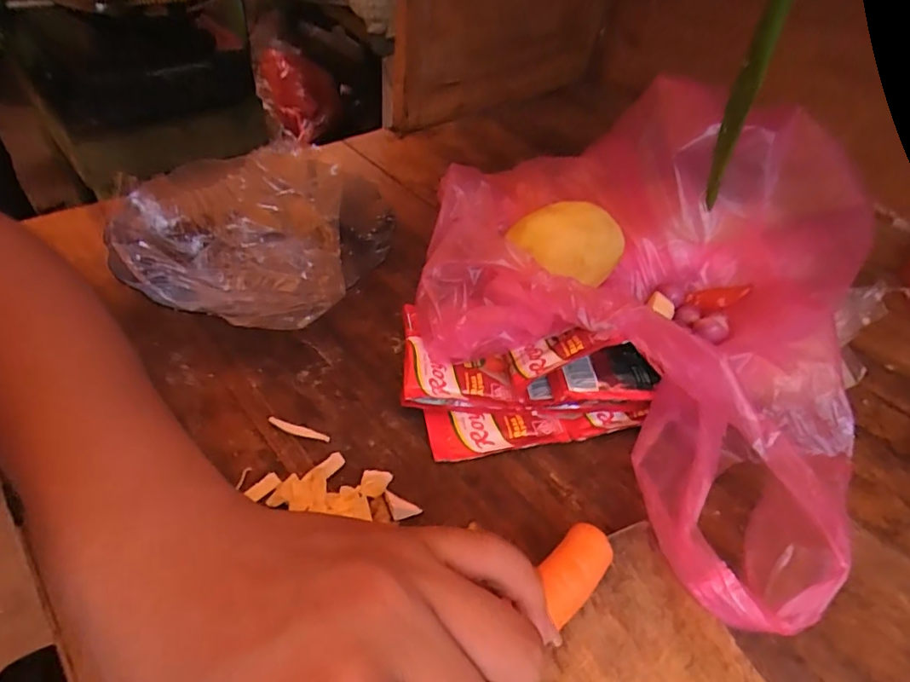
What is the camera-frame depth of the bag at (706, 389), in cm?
32.8
